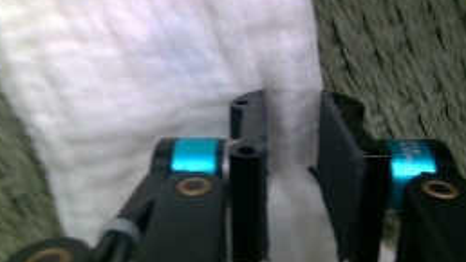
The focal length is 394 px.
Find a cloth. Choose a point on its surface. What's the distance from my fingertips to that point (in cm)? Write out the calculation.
Where the fingertips would meet: pixel (287, 132), depth: about 11.4 cm
Cloth: pixel (143, 26), depth: about 11.1 cm
Ahead = object depth - fingertip depth = 11.1 - 11.4 = -0.3 cm
Right of the fingertips: about -4.1 cm
Down from the fingertips: about -3.0 cm
Distance = sqrt(ahead^2 + right^2 + down^2) = sqrt((-0.3)^2 + (-4.1)^2 + (-3.0)^2) = 5.1 cm
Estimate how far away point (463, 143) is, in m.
0.131
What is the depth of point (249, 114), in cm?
8.9
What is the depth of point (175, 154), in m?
0.082
